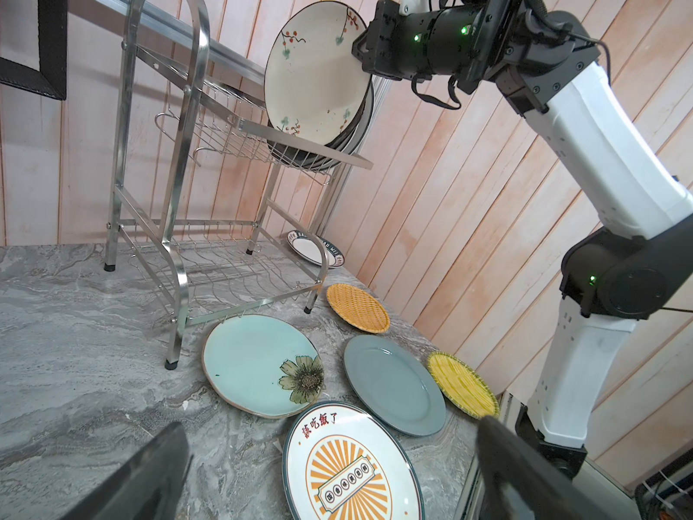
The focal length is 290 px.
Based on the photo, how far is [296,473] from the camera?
34.7 cm

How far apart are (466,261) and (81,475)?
0.822 metres

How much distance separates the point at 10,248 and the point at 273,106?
45.6cm

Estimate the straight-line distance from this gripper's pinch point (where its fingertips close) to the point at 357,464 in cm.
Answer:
37.6

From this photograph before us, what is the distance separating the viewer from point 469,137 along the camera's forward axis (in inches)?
31.22

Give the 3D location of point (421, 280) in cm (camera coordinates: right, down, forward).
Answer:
(22.1, 5.9, 87.9)

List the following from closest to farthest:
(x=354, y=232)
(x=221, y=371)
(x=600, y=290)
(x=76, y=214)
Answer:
(x=600, y=290) < (x=221, y=371) < (x=76, y=214) < (x=354, y=232)

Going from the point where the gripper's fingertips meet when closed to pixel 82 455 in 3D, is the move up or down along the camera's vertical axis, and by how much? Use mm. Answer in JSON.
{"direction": "down", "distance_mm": 131}

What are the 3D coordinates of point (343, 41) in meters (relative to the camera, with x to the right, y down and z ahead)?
(-0.005, -0.291, 0.422)

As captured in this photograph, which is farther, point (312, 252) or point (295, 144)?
point (312, 252)

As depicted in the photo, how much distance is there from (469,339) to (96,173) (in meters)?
0.912

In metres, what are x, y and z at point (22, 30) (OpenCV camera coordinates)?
(-0.420, -0.280, 0.362)

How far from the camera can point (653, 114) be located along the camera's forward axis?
617 mm

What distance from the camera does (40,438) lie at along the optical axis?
10.64 inches

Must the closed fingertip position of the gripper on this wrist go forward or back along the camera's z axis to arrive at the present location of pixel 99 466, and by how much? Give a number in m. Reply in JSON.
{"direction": "forward", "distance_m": 0.180}

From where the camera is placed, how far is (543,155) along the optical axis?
2.329 ft

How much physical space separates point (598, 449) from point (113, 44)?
47.46 inches

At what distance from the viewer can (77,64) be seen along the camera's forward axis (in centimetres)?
41.6

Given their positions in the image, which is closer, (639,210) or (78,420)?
(78,420)

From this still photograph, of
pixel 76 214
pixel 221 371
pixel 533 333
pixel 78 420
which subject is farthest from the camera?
pixel 533 333

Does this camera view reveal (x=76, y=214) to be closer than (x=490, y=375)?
Yes

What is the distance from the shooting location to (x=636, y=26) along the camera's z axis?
623 millimetres

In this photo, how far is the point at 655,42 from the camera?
2.005 feet

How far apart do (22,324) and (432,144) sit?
2.968 ft

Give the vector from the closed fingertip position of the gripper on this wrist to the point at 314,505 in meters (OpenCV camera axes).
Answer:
(-0.033, 0.216, 0.240)

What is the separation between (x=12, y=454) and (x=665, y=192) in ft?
2.258

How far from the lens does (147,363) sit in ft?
1.254
